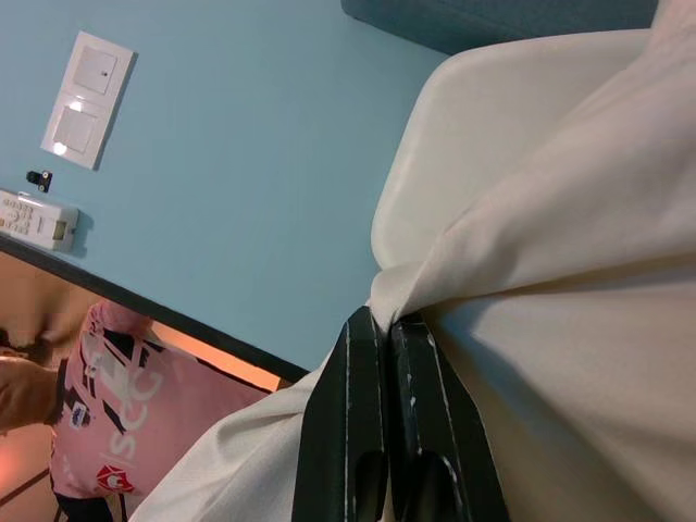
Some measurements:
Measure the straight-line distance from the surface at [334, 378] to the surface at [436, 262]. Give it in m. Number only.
0.033
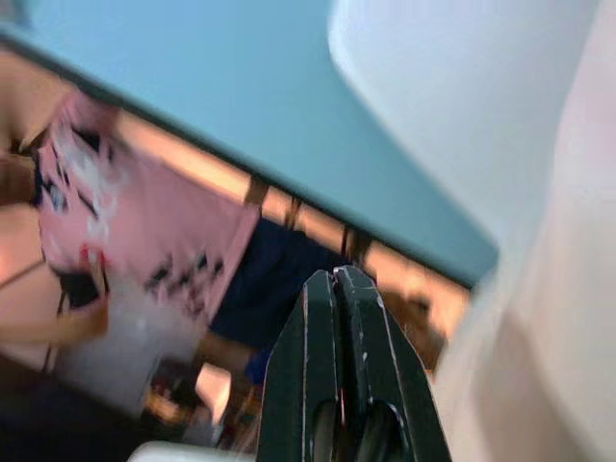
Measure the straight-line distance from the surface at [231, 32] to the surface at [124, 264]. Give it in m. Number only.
0.673
